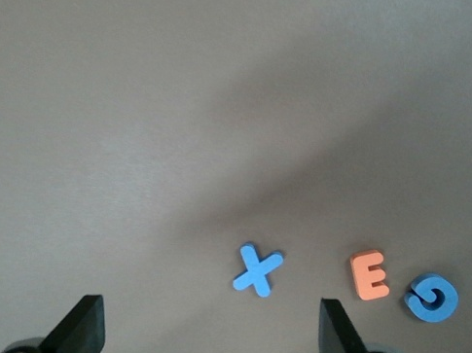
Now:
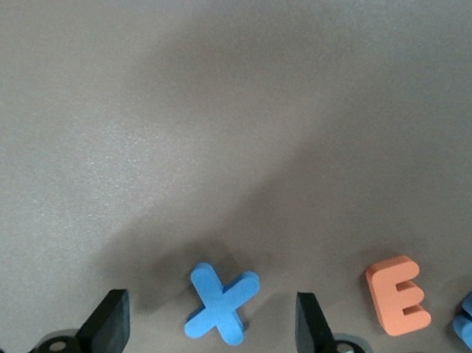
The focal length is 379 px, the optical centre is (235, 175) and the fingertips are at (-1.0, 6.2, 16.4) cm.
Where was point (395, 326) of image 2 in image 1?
[366, 293]
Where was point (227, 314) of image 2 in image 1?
[261, 276]
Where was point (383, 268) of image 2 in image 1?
[361, 256]
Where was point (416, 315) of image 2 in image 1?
[379, 288]
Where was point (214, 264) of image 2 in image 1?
[255, 244]
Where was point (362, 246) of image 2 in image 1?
[349, 241]
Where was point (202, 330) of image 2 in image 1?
[244, 285]
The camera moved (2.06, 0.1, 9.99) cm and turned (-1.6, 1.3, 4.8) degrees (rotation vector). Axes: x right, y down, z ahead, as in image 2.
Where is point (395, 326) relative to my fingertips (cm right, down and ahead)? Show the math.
Same point in image 1: (366, 293)
Lens distortion: small
Corrected for the turn = (366, 293) rotated by (1.6, -1.3, -4.8) degrees = (364, 270)
Disparity in y = 270 - 326 = -56 px
Pixels from centre = 270 - 175 = 95 px
Depth = (focal length * move down - pixels from centre * move ahead) / disparity = (379 * 0.1 - 95 * 9.99) / (-56) = (37.9 - 949.05) / (-56) = -911.15 / (-56) = 16.3 cm
Right of the camera ~ 7.0 cm
Down from the camera ~ 6.6 cm
From the fingertips = (right, down, depth) - fingertips = (7.0, 6.6, 16.3) - (-1.0, 6.2, 16.4) = (8.0, 0.4, -0.1) cm
Between the fingers? no
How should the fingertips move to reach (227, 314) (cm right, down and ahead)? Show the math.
Same point in image 1: (261, 276)
Lens distortion: small
Corrected for the turn = (261, 276) rotated by (1.6, -1.3, -4.8) degrees = (260, 262)
Disparity in y = 262 - 314 = -52 px
Pixels from centre = 262 - 175 = 87 px
Depth = (focal length * move down - pixels from centre * move ahead) / disparity = (379 * 0.1 - 87 * 9.99) / (-52) = (37.9 - 869.13) / (-52) = -831.23 / (-52) = 16.0 cm
Right of the camera = (x - centre x) * depth / focal length = (227 - 235) * 16.0 / 379 = -0.3 cm
Down from the camera = (y - centre y) * depth / focal length = (314 - 175) * 16.0 / 379 = 5.9 cm
From the fingertips = (right, down, depth) - fingertips = (-0.3, 5.9, 16.0) - (-1.0, 6.2, 16.4) = (0.7, -0.3, -0.4) cm
Between the fingers? yes
